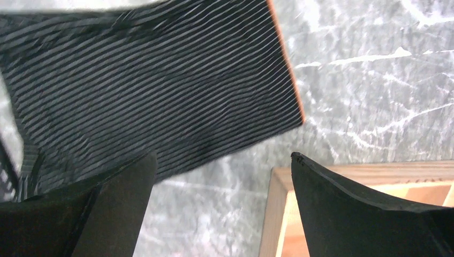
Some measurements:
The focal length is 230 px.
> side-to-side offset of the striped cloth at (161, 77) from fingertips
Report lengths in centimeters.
Looks like 6.1 cm left.
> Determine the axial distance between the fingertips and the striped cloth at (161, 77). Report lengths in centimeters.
9.5 cm or so.
